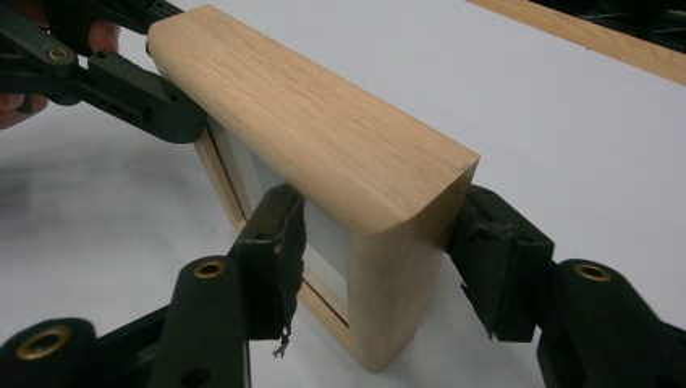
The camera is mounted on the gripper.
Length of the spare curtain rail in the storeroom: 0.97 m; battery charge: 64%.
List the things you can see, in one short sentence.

I can see a wooden frame, dark gripper fingers with brass-coloured fittings, part of a hand, a white surface and a strip of wood along its edge.

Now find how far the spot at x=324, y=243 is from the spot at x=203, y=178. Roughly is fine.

Roughly 17 cm.

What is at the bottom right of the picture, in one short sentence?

It is one of the dark jaws of your gripper.

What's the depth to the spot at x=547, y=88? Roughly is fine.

Roughly 29 cm.

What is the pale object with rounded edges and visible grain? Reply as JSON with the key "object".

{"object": "wooden frame"}

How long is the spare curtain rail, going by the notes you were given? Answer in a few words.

0.97 m

